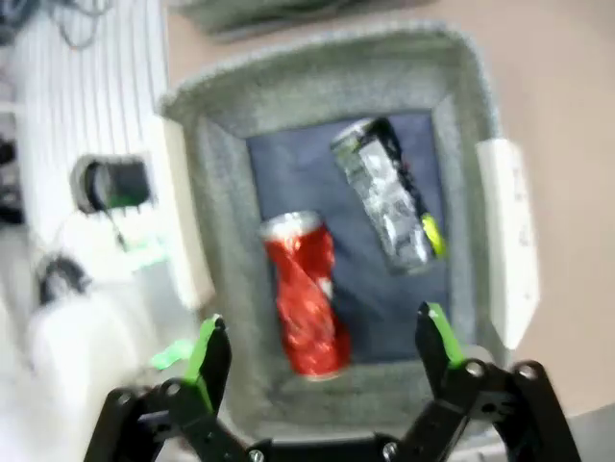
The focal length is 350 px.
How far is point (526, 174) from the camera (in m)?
0.266
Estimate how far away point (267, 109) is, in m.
0.276
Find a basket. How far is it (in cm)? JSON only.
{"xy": [336, 58], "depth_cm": 22.1}
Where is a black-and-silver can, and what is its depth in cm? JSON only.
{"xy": [384, 192], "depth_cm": 25.0}
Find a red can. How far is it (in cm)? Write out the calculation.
Location: (306, 299)
Endpoints: (276, 300), (332, 290)
Size in the image = √((332 − 276)² + (300 − 290)²) = 57 px
Physical size ≈ 4.6 cm
Depth = focal length × physical size / size in the image = 350 × 4.6 / 57 = 28.2 cm
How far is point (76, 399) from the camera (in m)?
0.249
